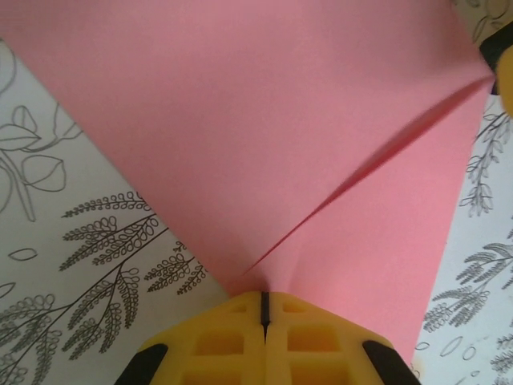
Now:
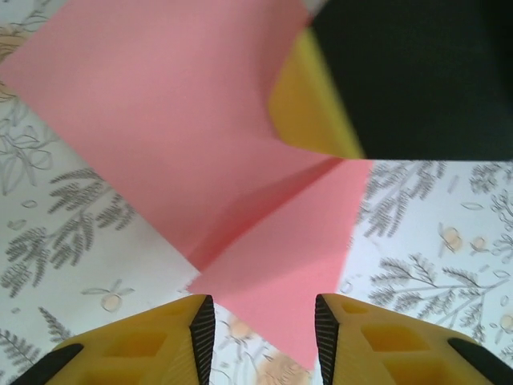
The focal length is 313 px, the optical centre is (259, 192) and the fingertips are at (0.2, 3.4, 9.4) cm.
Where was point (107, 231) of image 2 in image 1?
[161, 296]
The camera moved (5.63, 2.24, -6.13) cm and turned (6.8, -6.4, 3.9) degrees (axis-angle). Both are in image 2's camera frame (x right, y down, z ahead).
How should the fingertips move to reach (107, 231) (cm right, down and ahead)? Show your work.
Match in image 1: (161, 296)
Lens distortion: small
Without the rotation = (161, 296) rotated by (-6.8, 6.4, -3.9) degrees = (203, 341)
Disparity in y = 341 − 231 = 110 px
Pixels from centre = 341 − 192 = 149 px
Depth = (focal length × move down − pixels from centre × move ahead) / disparity = (313 × 2.24 − 149 × (-6.13)) / 110 = (701.12 − (-913.37)) / 110 = 1614.49 / 110 = 14.7 cm
Right of the camera = (x − centre x) × depth / focal length = (107 − 259) × 14.7 / 313 = -7.1 cm
Down from the camera = (y − centre y) × depth / focal length = (231 − 192) × 14.7 / 313 = 1.8 cm
Offset = (right, down, depth) − fingertips = (-7.1, 1.8, 14.7) − (0.2, 3.4, 9.4) = (-7.3, -1.6, 5.3) cm
Is that point where the fingertips would close? no
